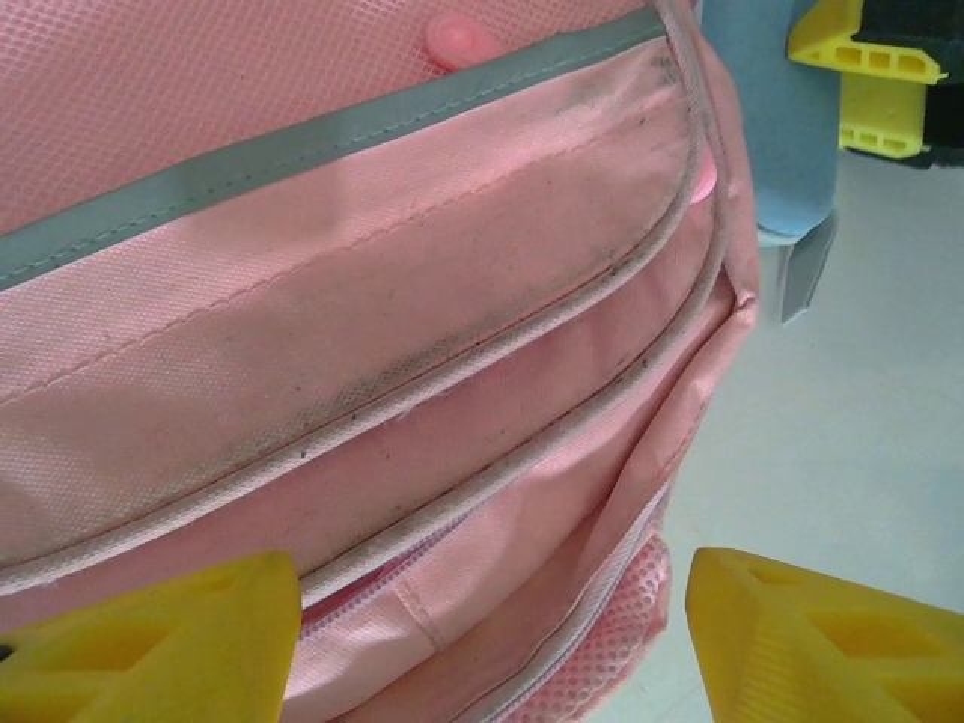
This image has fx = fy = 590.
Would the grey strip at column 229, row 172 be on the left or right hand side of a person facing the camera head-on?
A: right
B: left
A: right
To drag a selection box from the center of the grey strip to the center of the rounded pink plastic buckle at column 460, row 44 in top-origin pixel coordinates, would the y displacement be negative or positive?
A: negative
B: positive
A: negative
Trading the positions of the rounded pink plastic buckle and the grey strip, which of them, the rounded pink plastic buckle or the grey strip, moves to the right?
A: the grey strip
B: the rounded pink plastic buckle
A: the grey strip
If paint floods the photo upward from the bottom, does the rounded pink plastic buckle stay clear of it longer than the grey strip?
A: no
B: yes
B: yes
